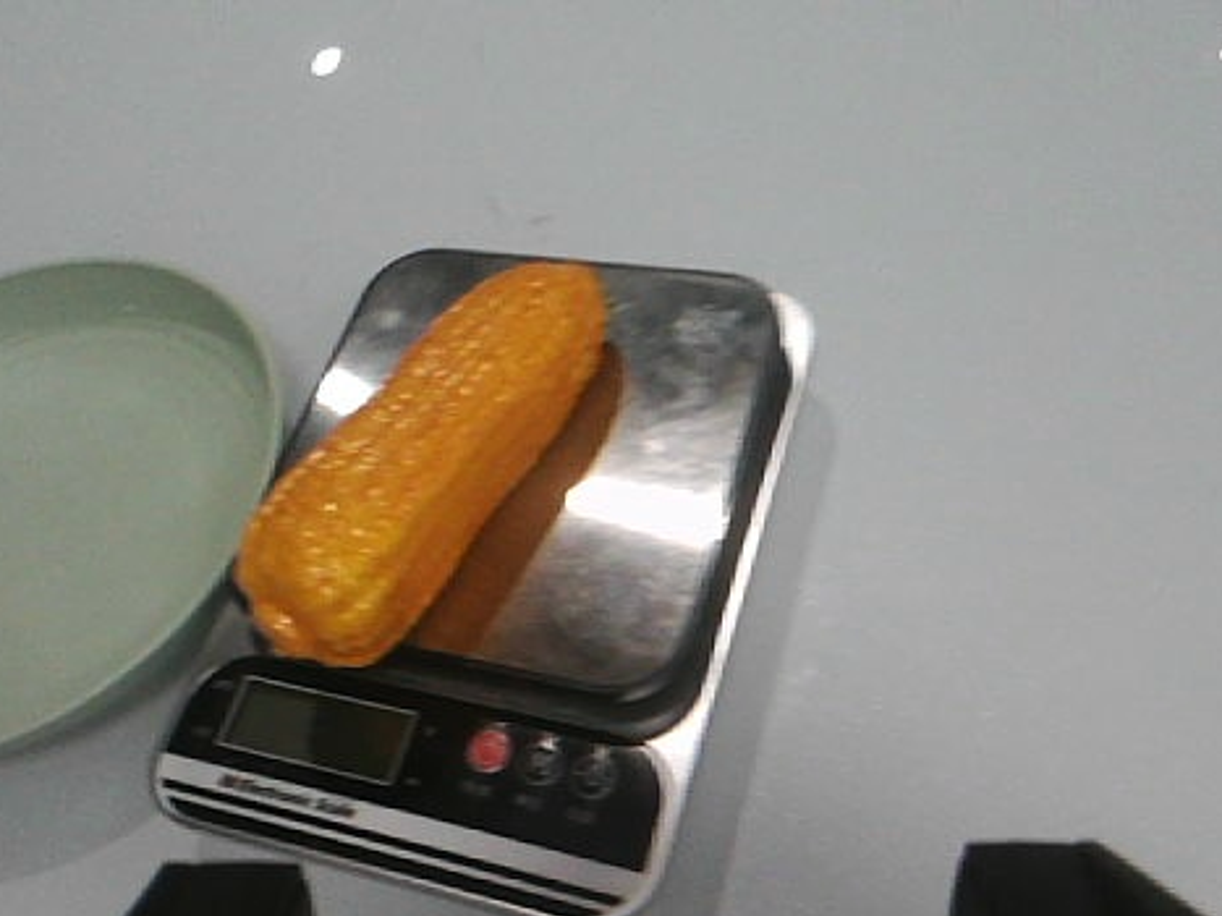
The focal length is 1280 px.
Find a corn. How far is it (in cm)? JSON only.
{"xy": [362, 529], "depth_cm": 31.2}
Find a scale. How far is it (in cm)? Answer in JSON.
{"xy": [508, 765], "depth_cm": 32.9}
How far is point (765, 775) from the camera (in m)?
0.34
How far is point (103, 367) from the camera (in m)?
0.46
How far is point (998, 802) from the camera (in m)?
0.32
